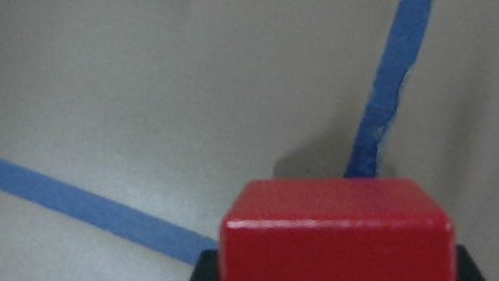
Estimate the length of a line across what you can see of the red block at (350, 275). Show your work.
Real size ≈ 5.0 cm
Opposite edges: (221, 275), (455, 275)
Size in the image = 455 - 221 = 234 px
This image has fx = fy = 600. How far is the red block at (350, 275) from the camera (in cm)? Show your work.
Depth = focal length · real size / size in the image = 600 · 5.0 / 234 = 12.8 cm
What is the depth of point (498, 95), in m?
0.173
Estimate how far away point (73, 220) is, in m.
0.195
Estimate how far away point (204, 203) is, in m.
0.188
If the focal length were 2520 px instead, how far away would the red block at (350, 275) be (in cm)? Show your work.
Depth = focal length · real size / size in the image = 2520 · 5.0 / 234 = 53.8 cm
